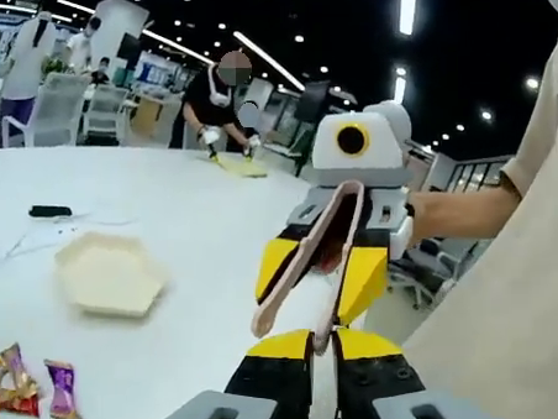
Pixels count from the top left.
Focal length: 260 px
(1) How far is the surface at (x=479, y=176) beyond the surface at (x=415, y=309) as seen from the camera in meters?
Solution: 1.99
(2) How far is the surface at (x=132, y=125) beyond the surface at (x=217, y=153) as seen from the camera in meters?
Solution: 2.33
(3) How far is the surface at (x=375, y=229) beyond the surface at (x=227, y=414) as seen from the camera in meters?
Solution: 0.11
